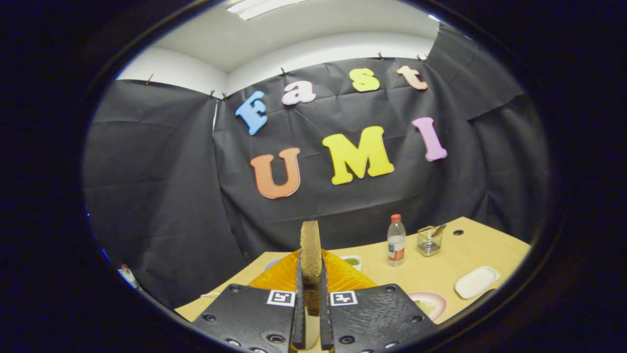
In terms of distance from the camera, does point (185, 162) exceed the red cap located at (396, 218)?
yes
Is point (277, 116) less than 63 cm out from the lens?
no
Tell me the distance from the viewpoint to point (291, 223). (Unit: cm)
86.2
More than 40 cm between the camera and point (366, 233)?
yes
For point (246, 144) and point (414, 193), which is farther from the camera?
point (246, 144)
Tell me the distance from the viewpoint to point (373, 69). (Unit: cm)
82.6
